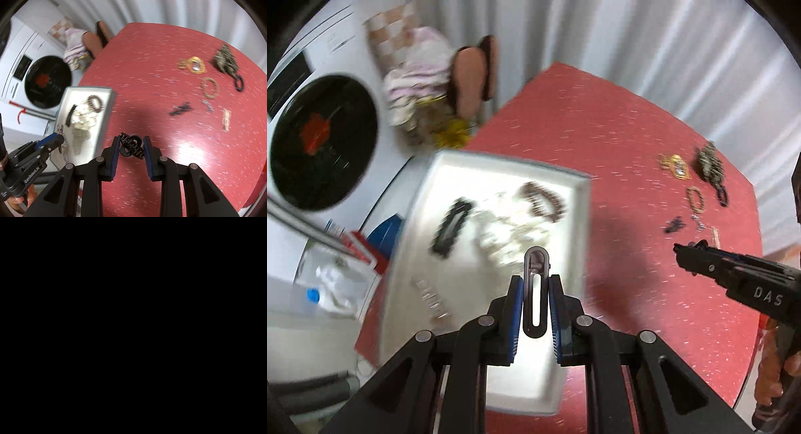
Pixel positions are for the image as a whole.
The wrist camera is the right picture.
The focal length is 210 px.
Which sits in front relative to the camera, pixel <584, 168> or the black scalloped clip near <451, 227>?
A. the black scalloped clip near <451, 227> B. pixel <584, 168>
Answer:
A
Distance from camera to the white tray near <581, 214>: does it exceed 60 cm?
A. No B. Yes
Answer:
A
